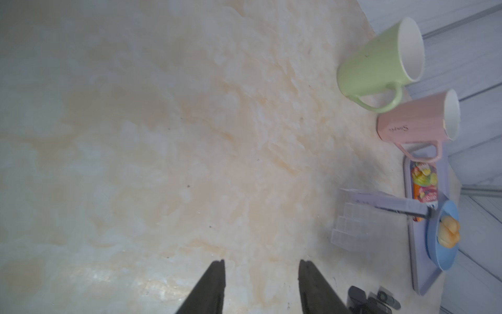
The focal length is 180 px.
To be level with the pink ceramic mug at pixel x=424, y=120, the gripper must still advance 0.244 m.
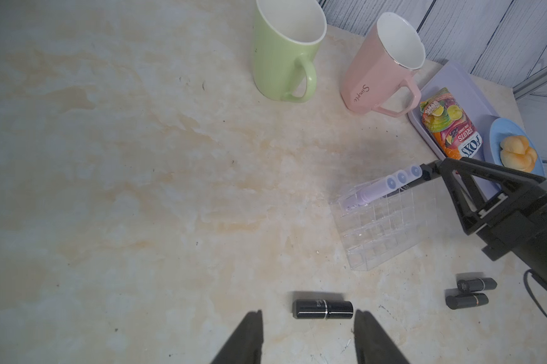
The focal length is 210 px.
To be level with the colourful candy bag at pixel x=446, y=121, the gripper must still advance 0.348 m.
